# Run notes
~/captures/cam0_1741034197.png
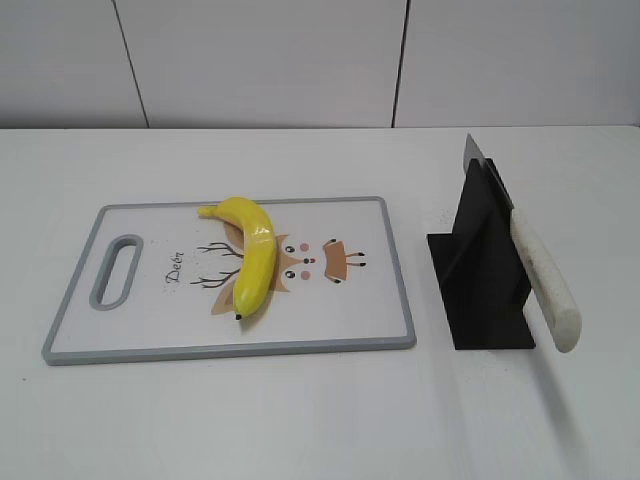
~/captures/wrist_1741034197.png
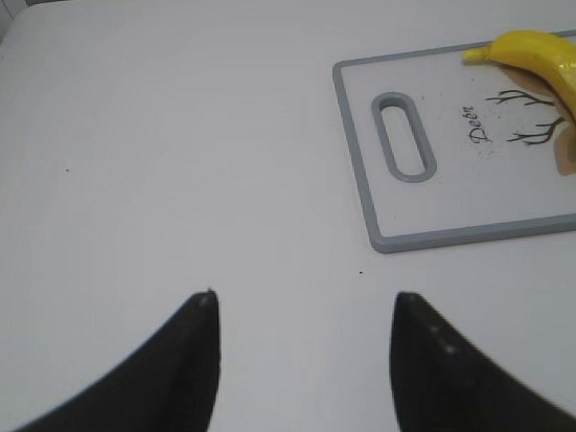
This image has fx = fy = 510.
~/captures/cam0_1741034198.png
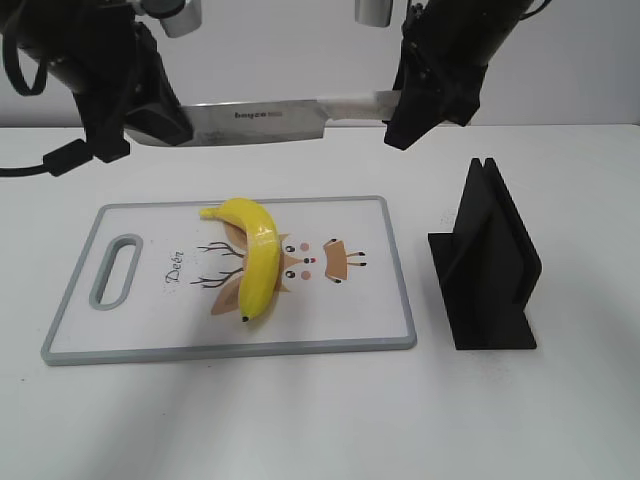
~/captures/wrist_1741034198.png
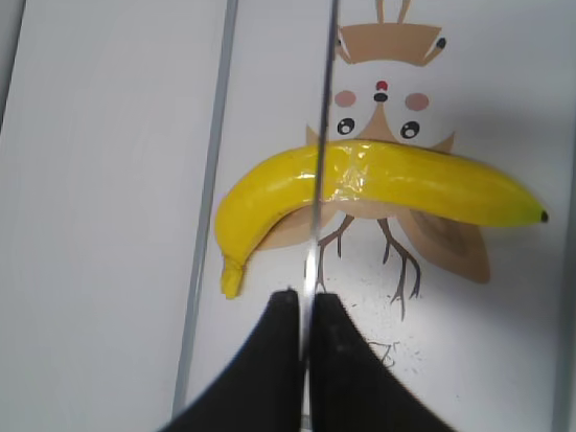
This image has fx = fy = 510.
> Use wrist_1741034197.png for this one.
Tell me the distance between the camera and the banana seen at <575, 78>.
42.8 cm
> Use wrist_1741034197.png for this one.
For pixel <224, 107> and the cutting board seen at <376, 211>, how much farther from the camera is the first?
9.9 cm
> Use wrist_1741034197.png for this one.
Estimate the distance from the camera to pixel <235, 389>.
34.0 cm
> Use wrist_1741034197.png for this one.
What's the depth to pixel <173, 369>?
8.6 cm
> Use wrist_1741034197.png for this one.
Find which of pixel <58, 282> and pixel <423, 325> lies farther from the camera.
Pixel <58, 282>
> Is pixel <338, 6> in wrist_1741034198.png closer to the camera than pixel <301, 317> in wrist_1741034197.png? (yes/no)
Yes
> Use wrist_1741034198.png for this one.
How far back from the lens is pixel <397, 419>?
7.1 cm
